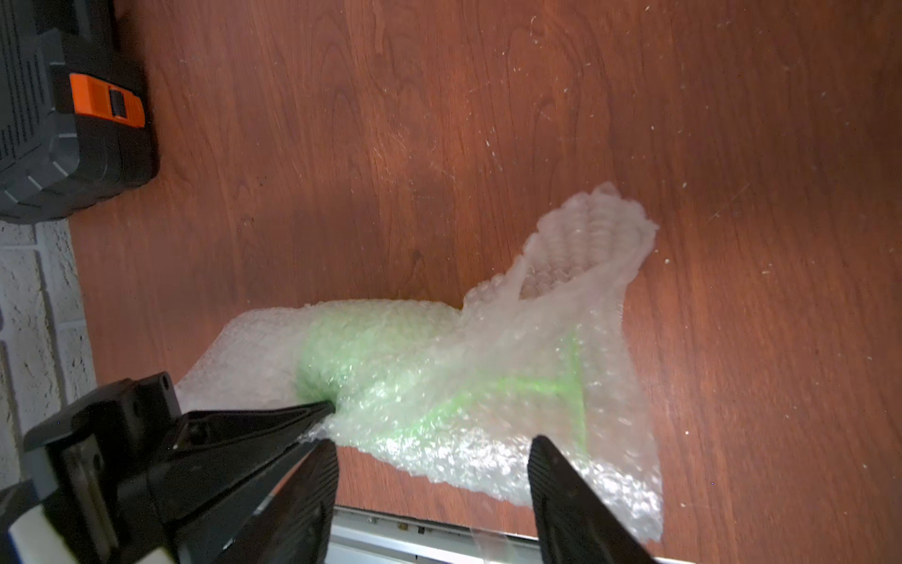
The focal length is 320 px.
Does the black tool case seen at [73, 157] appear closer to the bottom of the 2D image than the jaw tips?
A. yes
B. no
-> B.
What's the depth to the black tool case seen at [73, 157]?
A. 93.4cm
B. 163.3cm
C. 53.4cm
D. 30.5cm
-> D.
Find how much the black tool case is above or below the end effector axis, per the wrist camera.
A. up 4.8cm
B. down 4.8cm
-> A.
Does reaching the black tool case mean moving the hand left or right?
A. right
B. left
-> B.
